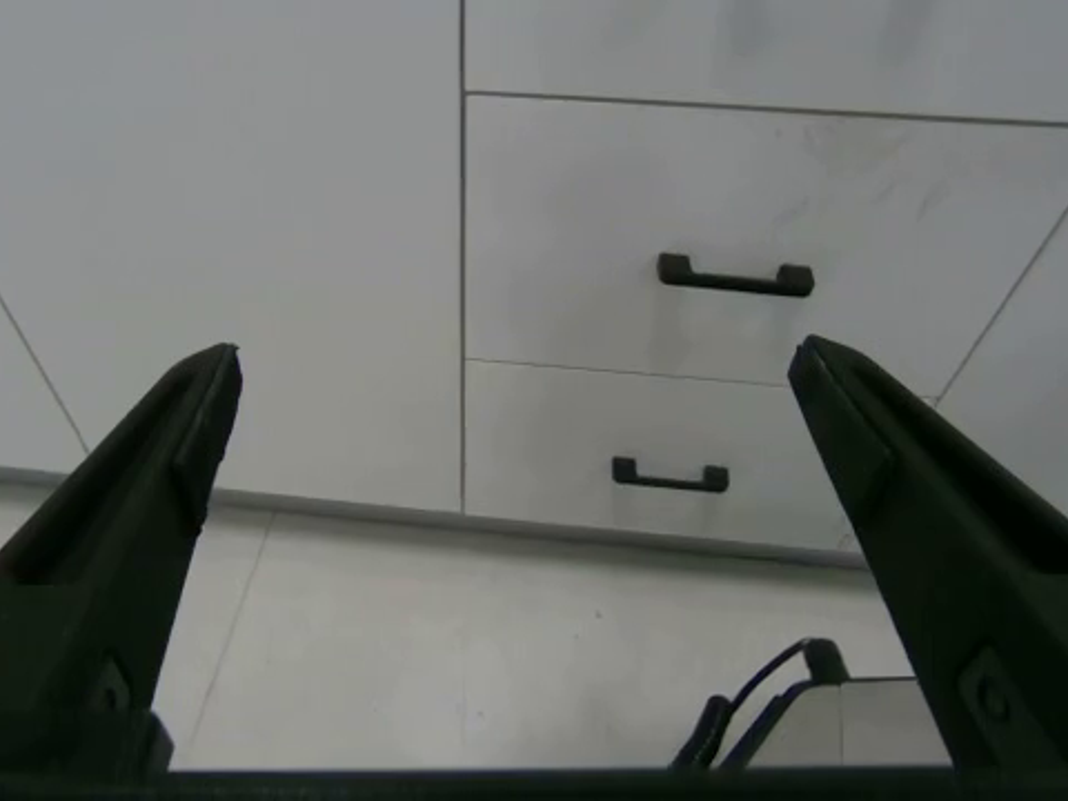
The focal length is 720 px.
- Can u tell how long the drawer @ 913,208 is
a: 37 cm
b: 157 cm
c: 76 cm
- a
